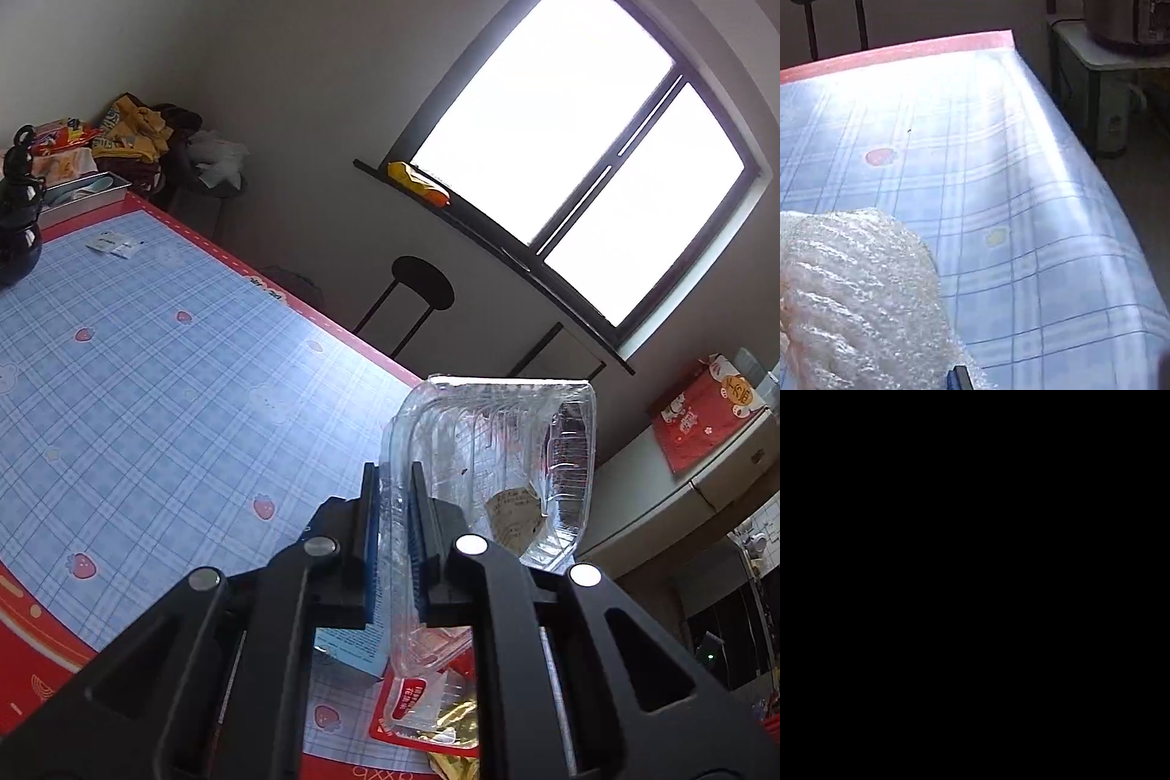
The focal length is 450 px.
- pixel x=807, y=306 depth: 3.8 inches
- estimated depth of the blue checked tablecloth at pixel x=967, y=186: 13.2 inches
- front-most of pixel x=1121, y=337, pixel x=834, y=205: pixel x=1121, y=337
- pixel x=908, y=137 depth estimate: 15.5 inches
- estimated 3D distance, pixel x=834, y=205 to the blue checked tablecloth at pixel x=967, y=186: 4.1 inches
- camera range to pixel x=865, y=177: 14.3 inches
- depth reading for pixel x=1126, y=122: 54.7 inches
- pixel x=1126, y=122 to pixel x=865, y=177 dist: 47.4 inches
